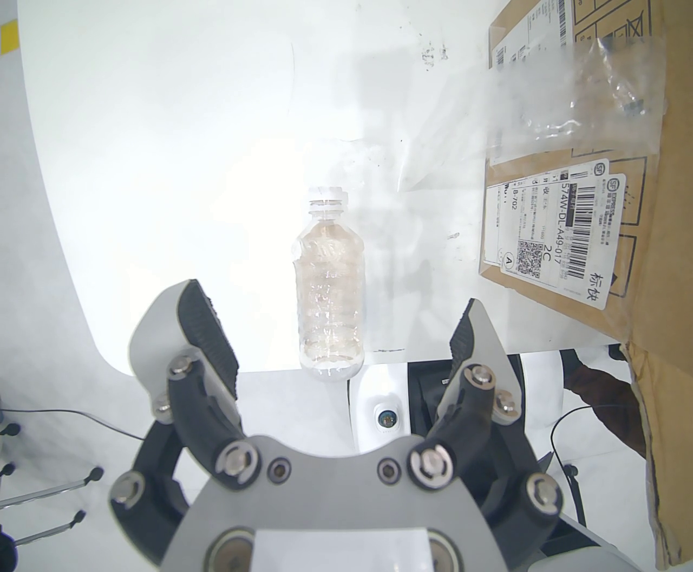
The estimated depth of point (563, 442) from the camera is 1.146 m.
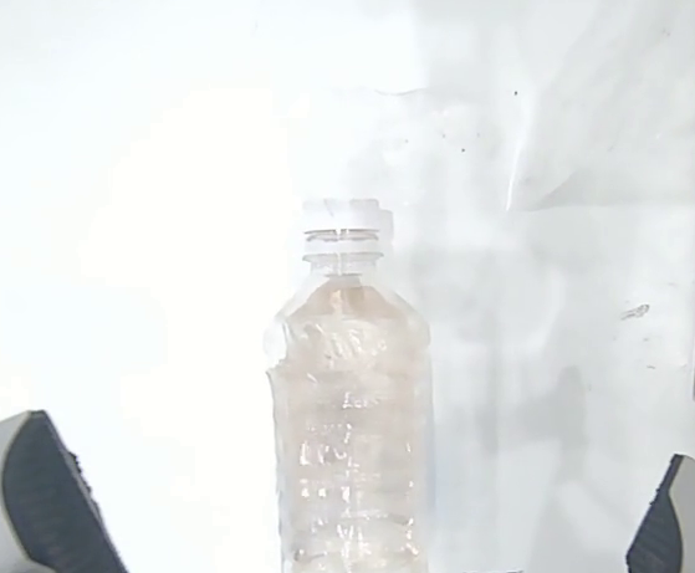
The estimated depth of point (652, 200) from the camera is 0.270 m.
